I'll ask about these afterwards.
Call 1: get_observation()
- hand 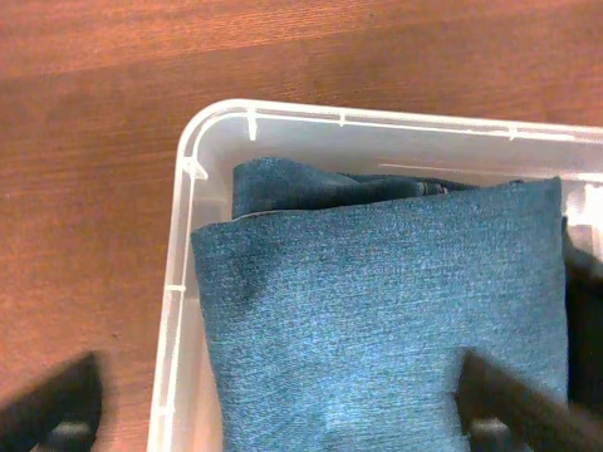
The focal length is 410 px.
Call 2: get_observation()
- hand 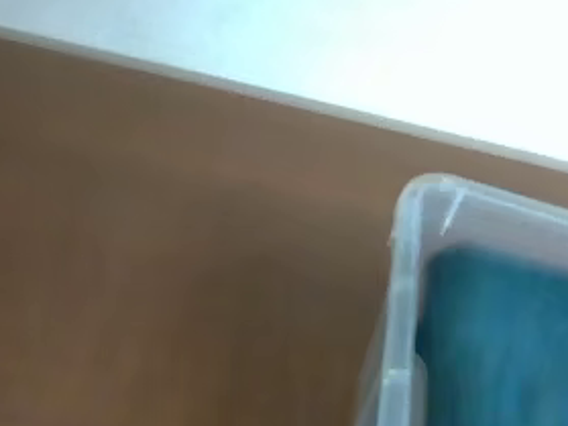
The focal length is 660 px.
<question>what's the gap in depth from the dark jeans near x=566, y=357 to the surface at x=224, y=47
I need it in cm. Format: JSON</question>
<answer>{"answer_cm": 34.0}</answer>
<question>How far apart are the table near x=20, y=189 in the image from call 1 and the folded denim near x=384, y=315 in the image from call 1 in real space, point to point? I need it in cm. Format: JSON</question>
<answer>{"answer_cm": 29.5}</answer>
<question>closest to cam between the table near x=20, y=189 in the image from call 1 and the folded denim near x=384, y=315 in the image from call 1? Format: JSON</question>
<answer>{"answer": "folded denim"}</answer>
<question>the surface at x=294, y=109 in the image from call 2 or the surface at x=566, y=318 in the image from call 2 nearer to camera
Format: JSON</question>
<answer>{"answer": "surface at x=566, y=318 in the image from call 2"}</answer>
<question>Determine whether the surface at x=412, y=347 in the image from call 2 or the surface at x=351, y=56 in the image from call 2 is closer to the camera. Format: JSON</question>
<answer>{"answer": "surface at x=412, y=347 in the image from call 2"}</answer>
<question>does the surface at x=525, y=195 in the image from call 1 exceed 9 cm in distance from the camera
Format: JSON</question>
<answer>{"answer": true}</answer>
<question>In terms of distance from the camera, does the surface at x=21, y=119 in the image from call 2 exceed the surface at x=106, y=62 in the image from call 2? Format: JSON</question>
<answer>{"answer": false}</answer>
